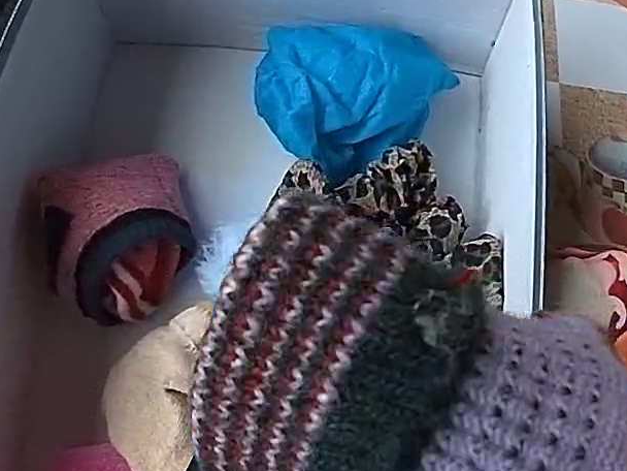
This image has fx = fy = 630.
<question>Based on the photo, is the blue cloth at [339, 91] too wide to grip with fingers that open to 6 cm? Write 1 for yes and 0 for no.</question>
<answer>1</answer>
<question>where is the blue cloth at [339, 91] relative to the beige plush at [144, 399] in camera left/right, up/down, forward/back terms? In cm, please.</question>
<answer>right 7.2 cm; up 12.2 cm; forward 3.0 cm</answer>
